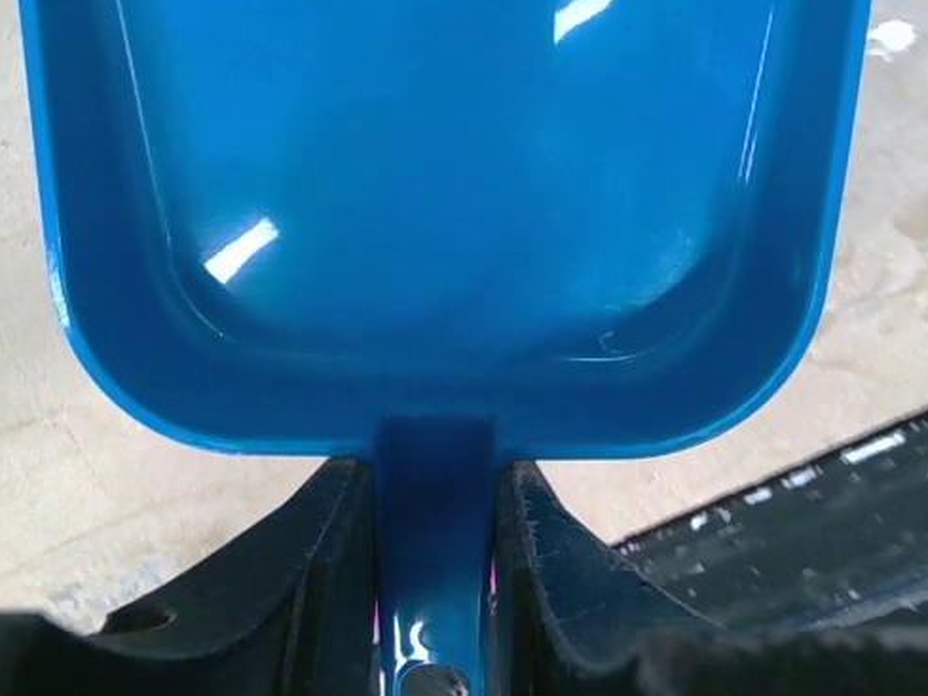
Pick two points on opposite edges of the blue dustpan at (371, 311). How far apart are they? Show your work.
Actual size ≈ 11.1 cm
Edge pixels: (57, 311), (818, 311)
Size in the image = 818 - 57 = 761 px
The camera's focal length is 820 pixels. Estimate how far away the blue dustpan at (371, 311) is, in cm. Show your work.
Distance = focal length * actual size / size in the image = 820 * 11.1 / 761 = 12.0 cm
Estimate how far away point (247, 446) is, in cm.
12.6
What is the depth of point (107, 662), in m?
0.041
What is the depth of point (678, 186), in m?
0.132
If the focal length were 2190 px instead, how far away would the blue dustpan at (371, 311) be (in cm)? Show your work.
Distance = focal length * actual size / size in the image = 2190 * 11.1 / 761 = 31.9 cm
